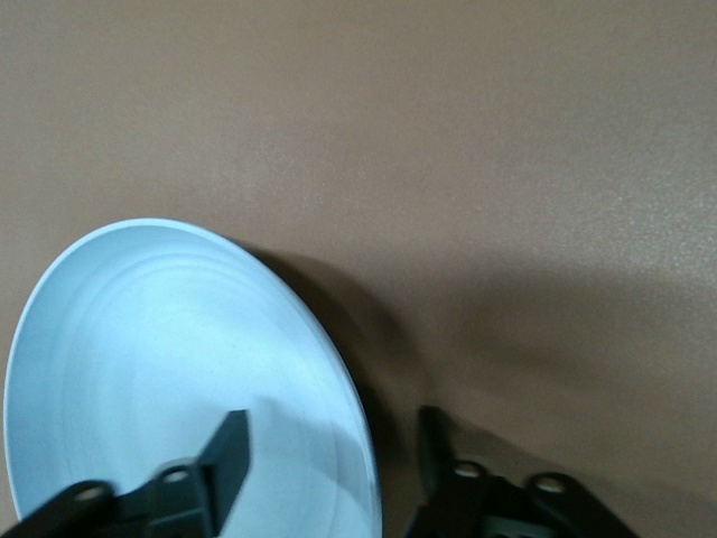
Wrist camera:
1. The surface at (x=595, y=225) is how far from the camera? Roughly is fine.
129 millimetres
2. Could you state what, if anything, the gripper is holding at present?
The gripper does not appear to be clamping anything, as its jaws are apart with the edge of the plate between them.
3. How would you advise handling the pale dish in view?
It should be gripped gently by its rim and kept steady so that it does not slip or fall.
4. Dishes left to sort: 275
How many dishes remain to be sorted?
275 dishes
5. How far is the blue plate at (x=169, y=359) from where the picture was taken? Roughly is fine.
201 millimetres
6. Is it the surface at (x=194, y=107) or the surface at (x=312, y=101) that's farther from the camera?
the surface at (x=194, y=107)
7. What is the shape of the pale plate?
The plate is round, although it appears oval from this angle.
